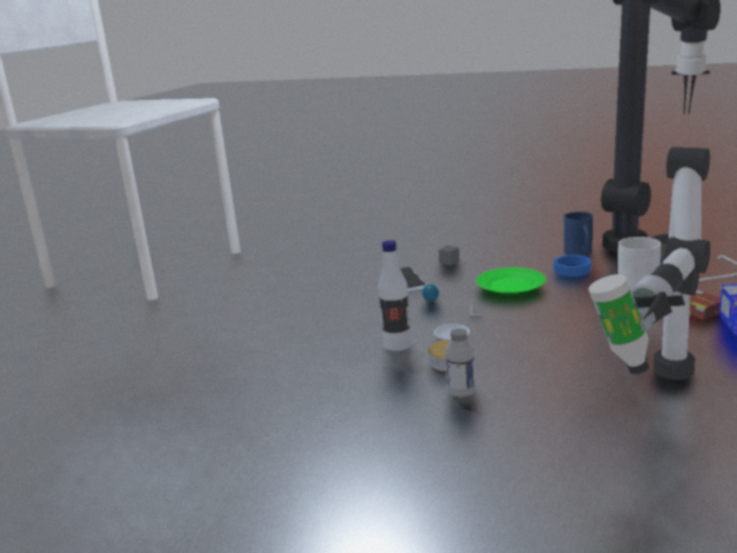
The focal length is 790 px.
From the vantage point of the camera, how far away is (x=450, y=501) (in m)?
1.165

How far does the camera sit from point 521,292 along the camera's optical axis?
1.885 metres

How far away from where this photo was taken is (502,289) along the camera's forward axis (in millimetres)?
1915

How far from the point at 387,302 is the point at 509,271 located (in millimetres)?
498

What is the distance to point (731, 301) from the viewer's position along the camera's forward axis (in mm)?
1597

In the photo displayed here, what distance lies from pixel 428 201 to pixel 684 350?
143.2cm

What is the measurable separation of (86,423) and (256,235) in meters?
1.155

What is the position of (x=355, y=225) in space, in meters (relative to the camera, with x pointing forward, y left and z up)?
(2.562, 0.043, 0.167)

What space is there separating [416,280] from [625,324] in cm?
92.0

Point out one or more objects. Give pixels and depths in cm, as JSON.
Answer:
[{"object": "bottle", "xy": [621, 320], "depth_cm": 113.0}, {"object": "mug", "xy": [578, 233], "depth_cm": 207.6}]

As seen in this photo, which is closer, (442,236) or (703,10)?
(703,10)

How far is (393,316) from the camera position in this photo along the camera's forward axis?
5.355ft

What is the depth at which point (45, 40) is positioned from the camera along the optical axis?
2.177 m

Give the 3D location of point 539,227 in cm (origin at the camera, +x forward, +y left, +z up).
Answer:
(236.4, -51.4, 14.7)

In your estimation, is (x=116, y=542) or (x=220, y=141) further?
(x=220, y=141)

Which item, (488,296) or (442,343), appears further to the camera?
(488,296)

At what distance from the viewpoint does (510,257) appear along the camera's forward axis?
2.138 metres

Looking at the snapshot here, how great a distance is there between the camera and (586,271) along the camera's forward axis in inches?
77.56
